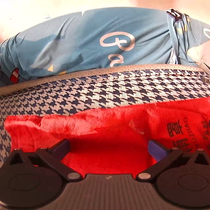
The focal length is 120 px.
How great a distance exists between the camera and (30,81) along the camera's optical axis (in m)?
0.29

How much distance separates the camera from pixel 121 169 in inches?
4.80

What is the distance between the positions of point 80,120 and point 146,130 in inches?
3.28

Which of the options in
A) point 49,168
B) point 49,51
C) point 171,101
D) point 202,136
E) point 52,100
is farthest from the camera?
point 49,51

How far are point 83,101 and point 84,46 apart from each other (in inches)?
5.81

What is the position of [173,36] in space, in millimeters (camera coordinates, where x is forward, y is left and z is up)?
(239, -175, 180)

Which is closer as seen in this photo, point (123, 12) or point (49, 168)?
point (49, 168)

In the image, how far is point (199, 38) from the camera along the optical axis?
23.5 cm

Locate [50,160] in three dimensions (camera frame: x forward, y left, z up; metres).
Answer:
(0.077, 0.041, -0.040)

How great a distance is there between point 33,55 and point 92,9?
0.650 feet

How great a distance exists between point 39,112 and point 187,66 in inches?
14.50

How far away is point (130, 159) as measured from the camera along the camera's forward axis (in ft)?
0.42

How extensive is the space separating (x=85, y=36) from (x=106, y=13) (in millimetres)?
81

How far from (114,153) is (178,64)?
0.27m

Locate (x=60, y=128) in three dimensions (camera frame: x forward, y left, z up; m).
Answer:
(0.144, 0.056, -0.029)

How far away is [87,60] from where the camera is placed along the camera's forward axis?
0.28 metres

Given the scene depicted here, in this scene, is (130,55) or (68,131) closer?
(68,131)

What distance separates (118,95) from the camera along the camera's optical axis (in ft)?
0.72

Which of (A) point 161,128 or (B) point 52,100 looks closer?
(A) point 161,128

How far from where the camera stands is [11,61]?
0.28 m

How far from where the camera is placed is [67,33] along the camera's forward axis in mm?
255

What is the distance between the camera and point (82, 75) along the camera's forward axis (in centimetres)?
27.6

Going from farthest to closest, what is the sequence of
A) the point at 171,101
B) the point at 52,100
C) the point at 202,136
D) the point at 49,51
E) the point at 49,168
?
the point at 49,51 → the point at 52,100 → the point at 171,101 → the point at 202,136 → the point at 49,168
